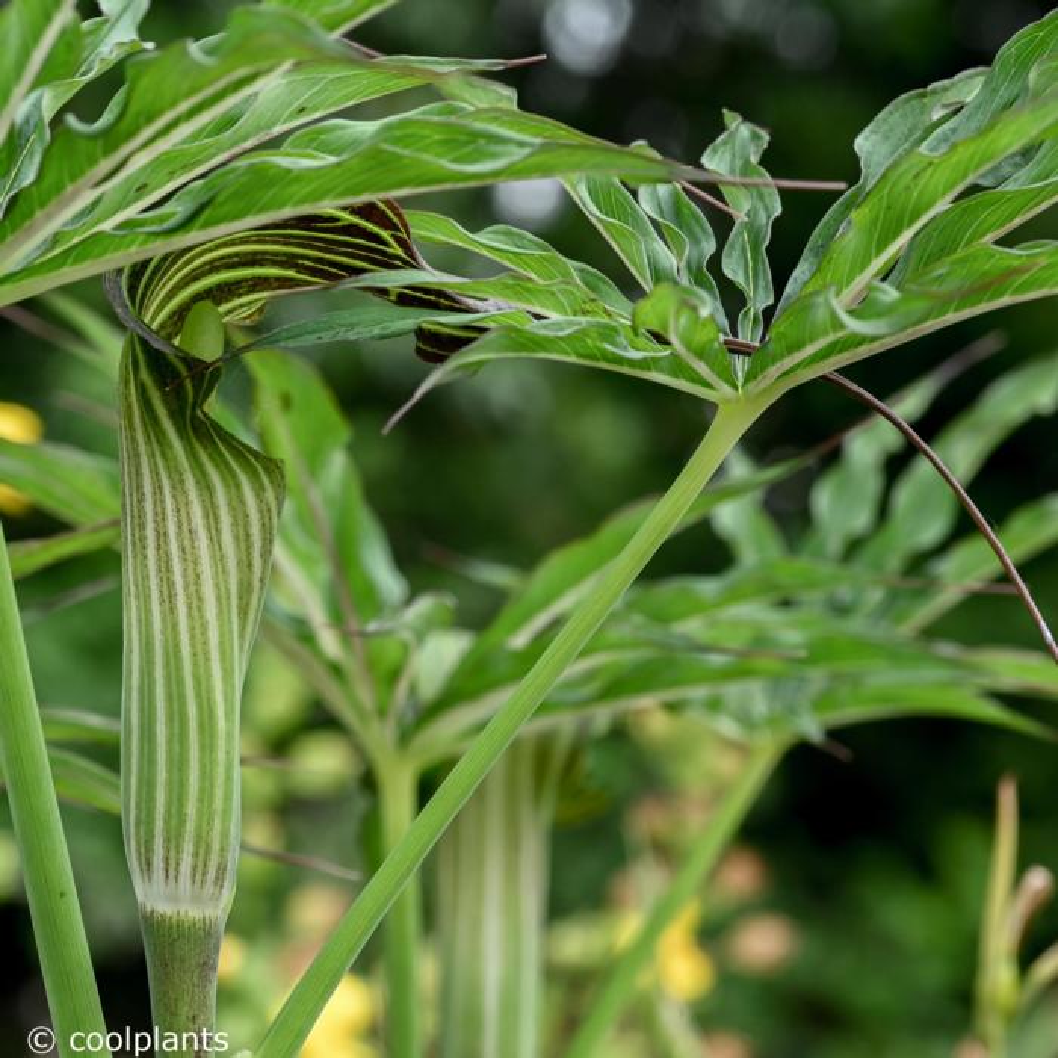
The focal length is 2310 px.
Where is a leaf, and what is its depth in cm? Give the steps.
Location: (257, 127)
Endpoints: (44, 254), (498, 64)
Size in the image = √((498 - 44)² + (254 - 64)²) = 492 px
Actual size ≈ 8.4 cm
Depth = focal length · actual size / size in the image = 2310 · 8.4 / 492 = 39.4 cm
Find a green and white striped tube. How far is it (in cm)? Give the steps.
Location: (204, 566)
Endpoints: (156, 1019), (241, 233)
Size in the image = √((241 - 156)² + (1019 - 233)²) = 791 px
Actual size ≈ 13.9 cm
Depth = focal length · actual size / size in the image = 2310 · 13.9 / 791 = 40.6 cm
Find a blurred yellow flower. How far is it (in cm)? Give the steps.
Location: (685, 959)
Endpoints: (682, 910), (688, 1001)
Size in the image = √((688 - 682)² + (1001 - 910)²) = 91 px
Actual size ≈ 3.6 cm
Depth = focal length · actual size / size in the image = 2310 · 3.6 / 91 = 91.4 cm
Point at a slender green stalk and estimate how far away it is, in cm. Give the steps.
Location: (996, 930)
Endpoints: (990, 1057), (1008, 776)
Size in the image = √((1008 - 990)² + (1057 - 776)²) = 282 px
Actual size ≈ 7.6 cm
Depth = focal length · actual size / size in the image = 2310 · 7.6 / 282 = 62.3 cm
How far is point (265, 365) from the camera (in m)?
0.574
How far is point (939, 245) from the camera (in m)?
0.408
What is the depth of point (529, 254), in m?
0.410
